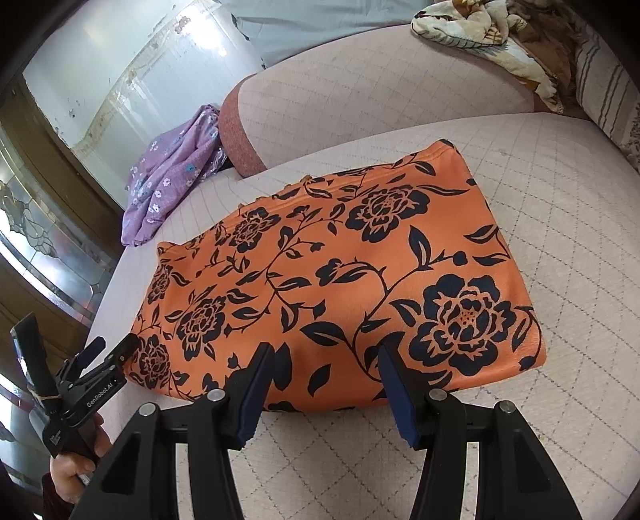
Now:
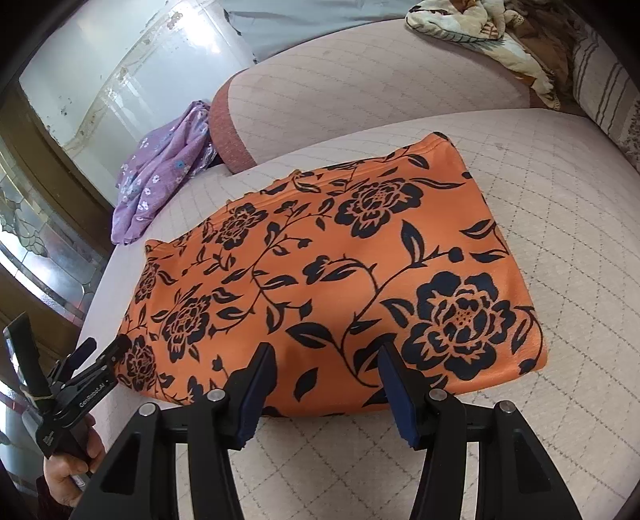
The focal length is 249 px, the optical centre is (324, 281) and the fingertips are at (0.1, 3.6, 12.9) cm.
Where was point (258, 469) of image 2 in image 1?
[271, 463]
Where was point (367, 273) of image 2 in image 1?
[377, 275]
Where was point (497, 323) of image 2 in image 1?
[498, 322]
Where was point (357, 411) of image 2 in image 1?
[367, 405]
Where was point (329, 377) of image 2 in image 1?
[341, 373]
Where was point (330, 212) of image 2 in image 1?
[341, 217]
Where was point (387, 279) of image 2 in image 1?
[396, 281]
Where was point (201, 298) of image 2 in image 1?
[216, 298]
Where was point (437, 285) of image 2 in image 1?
[443, 287]
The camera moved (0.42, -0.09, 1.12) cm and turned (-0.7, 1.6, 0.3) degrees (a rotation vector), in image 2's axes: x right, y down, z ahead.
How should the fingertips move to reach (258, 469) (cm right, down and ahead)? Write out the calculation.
In image 1: (271, 463)
Lens distortion: too large to triangulate
Depth by eye ≈ 14.3 cm
Right of the camera ≈ -5.0 cm
Down from the camera ≈ 14.3 cm
From the fingertips = (right, down, depth) - fingertips = (-5.0, 14.3, 14.3) - (0.1, 3.6, 12.9) = (-5.1, 10.7, 1.4) cm
Would closing now pinch that exact spot? no
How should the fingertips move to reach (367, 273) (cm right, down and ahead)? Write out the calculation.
In image 1: (377, 275)
Lens distortion: small
Corrected for the turn = (377, 275) rotated by (0.7, -1.6, -0.3) degrees = (370, 272)
Parallax in x = 370 - 367 = 3 px, too small to triangulate
Depth by eye ≈ 16.6 cm
Right of the camera = (x - centre x) * depth / focal length = (367 - 324) * 16.6 / 249 = 2.9 cm
Down from the camera = (y - centre y) * depth / focal length = (273 - 281) * 16.6 / 249 = -0.5 cm
From the fingertips = (right, down, depth) - fingertips = (2.9, -0.5, 16.6) - (0.1, 3.6, 12.9) = (2.8, -4.1, 3.7) cm
Would closing now pinch that exact spot? no
